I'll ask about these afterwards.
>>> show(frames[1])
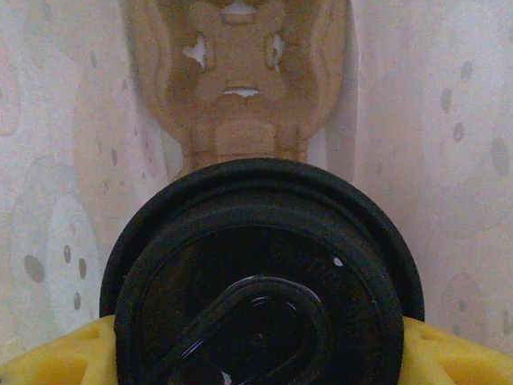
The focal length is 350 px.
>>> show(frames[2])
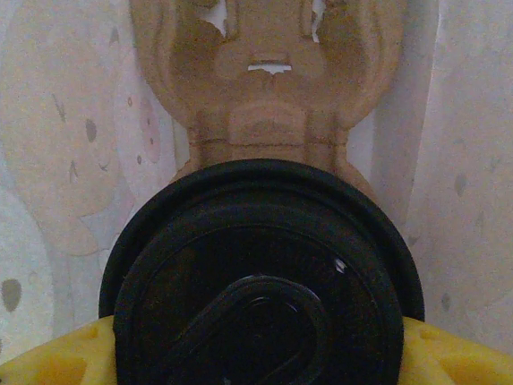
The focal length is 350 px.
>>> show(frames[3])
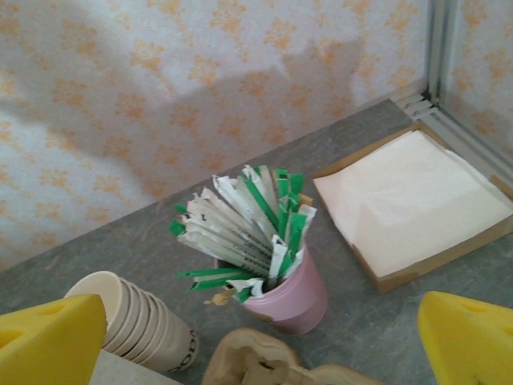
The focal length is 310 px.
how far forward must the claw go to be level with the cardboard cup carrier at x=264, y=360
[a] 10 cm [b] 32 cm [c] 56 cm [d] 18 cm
d
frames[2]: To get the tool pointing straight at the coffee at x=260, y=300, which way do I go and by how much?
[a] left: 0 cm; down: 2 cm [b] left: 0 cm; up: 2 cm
b
